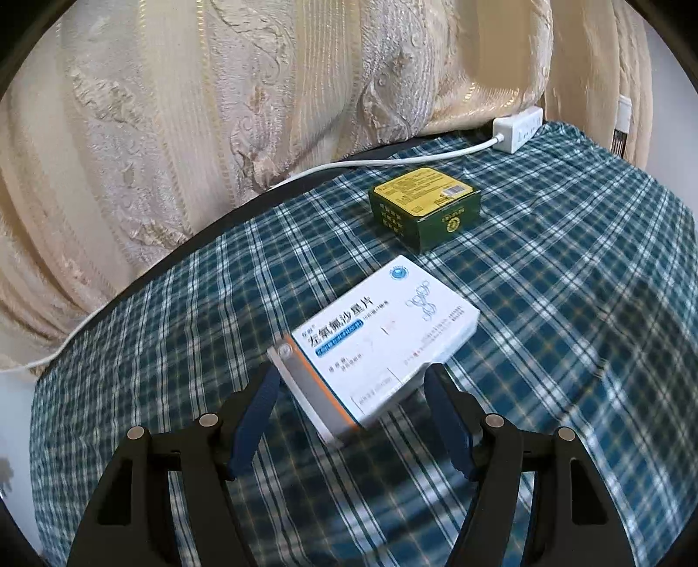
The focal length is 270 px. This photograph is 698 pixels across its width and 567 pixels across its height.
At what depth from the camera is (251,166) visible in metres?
0.28

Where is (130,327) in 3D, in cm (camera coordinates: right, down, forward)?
(-24.5, 3.6, 22.4)

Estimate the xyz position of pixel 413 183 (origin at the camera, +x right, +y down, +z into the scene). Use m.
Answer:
(0.050, -0.089, 0.196)

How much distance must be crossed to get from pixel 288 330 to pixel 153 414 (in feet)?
0.43

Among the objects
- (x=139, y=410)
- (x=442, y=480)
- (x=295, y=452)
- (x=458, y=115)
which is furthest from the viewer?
(x=458, y=115)

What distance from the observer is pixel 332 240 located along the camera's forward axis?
222mm

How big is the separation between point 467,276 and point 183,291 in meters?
0.26

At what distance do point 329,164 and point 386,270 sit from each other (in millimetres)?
217

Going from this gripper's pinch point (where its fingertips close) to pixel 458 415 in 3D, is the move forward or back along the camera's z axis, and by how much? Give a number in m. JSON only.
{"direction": "back", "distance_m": 0.051}

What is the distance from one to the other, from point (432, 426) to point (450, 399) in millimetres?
38

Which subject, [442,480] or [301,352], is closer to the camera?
[442,480]

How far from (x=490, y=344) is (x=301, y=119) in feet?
0.92

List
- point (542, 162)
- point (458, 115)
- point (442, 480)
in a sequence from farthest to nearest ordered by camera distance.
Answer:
1. point (458, 115)
2. point (542, 162)
3. point (442, 480)

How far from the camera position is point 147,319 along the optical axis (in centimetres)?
22.5

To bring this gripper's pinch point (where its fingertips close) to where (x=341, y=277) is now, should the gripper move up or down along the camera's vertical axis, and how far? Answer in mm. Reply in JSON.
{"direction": "up", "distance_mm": 48}

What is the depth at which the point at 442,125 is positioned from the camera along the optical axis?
29.0 cm

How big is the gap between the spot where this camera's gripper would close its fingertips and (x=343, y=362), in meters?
0.004

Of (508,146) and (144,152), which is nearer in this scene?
(144,152)

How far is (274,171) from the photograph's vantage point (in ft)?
0.96

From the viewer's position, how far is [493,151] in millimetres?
275

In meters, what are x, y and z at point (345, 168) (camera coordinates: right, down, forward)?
(-0.006, -0.157, 0.305)

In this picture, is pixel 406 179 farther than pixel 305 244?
No

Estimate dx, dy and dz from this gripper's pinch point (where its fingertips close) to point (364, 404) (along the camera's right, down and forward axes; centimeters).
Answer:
(0.7, 1.4, -1.7)

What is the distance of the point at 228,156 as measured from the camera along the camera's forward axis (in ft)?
0.82

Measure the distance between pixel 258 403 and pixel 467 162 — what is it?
31.5cm

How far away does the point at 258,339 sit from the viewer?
17.4cm

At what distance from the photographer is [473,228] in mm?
195
